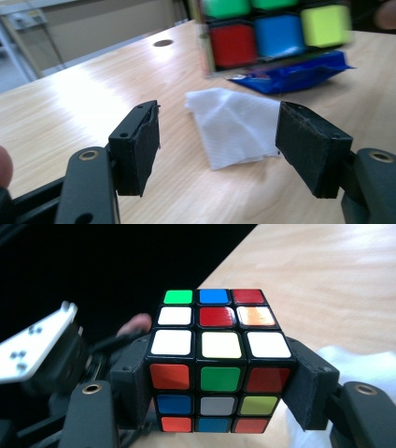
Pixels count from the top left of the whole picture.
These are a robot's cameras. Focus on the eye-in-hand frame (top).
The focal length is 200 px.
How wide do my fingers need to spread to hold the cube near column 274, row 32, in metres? ~0.023 metres
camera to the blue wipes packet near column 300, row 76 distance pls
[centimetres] ~25.5 centimetres
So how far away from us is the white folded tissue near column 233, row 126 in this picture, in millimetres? ~238 millimetres
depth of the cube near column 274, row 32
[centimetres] ~10.4 centimetres
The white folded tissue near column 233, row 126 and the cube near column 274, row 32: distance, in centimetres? ~14.6 centimetres
